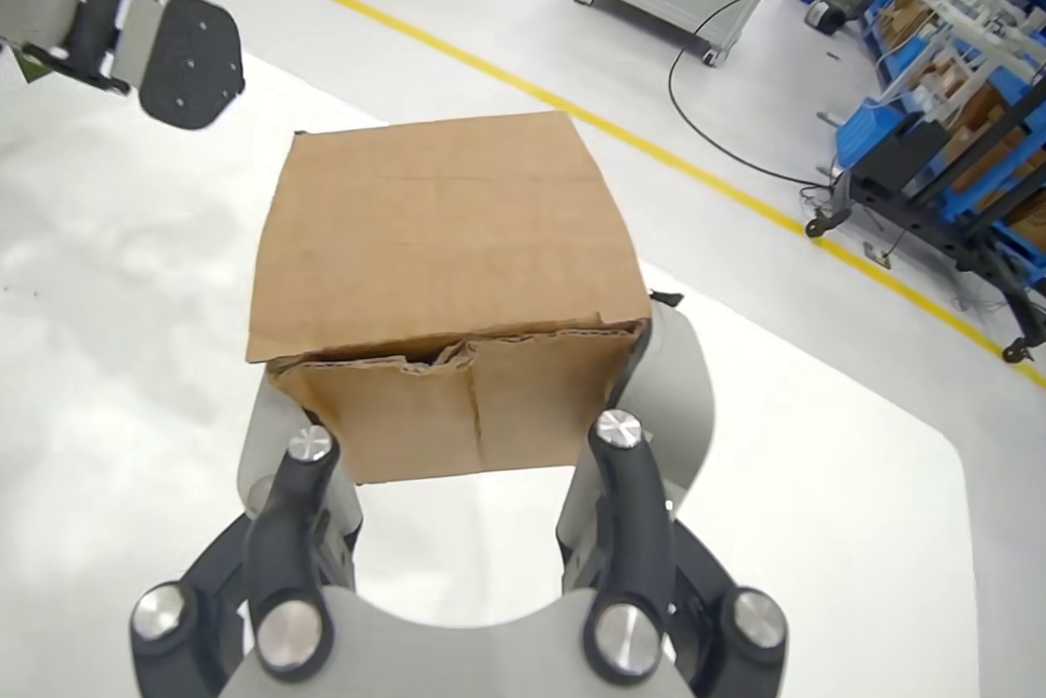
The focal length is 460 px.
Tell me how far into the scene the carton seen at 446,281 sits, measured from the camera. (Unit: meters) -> 0.097
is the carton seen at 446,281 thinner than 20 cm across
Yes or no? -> Yes.
